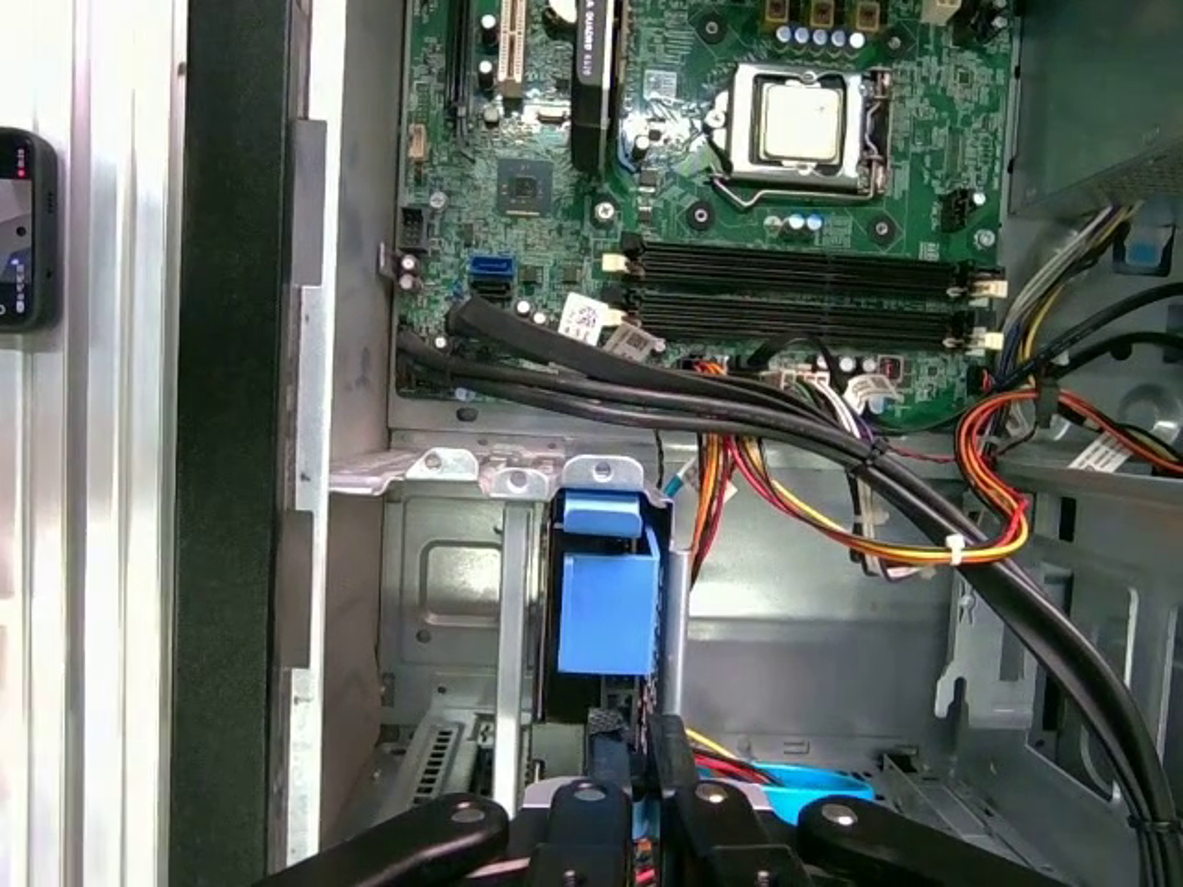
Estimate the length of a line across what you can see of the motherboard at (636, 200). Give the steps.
Physical size ~ 24.8 cm
Edge pixels: (401, 193), (1001, 213)
Size in pixels = sqrt((1001 - 401)**2 + (213 - 193)**2) = 600 px
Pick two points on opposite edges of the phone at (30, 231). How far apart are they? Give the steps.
Physical size ~ 7.7 cm
Edge pixels: (30, 133), (30, 329)
Size in pixels = 329 - 133 = 196 px
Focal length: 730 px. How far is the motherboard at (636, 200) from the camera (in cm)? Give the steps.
Distance = focal length * physical size / size in pixels = 730 * 24.8 / 600 = 30.2 cm
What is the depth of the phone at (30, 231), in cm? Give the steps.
Distance = focal length * physical size / size in pixels = 730 * 7.7 / 196 = 28.7 cm
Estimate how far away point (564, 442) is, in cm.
30.4
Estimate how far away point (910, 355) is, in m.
0.305
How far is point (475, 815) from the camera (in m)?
0.104
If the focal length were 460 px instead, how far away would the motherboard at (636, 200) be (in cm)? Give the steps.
Distance = focal length * physical size / size in pixels = 460 * 24.8 / 600 = 19.0 cm
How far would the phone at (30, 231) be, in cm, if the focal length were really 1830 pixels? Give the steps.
Distance = focal length * physical size / size in pixels = 1830 * 7.7 / 196 = 71.9 cm
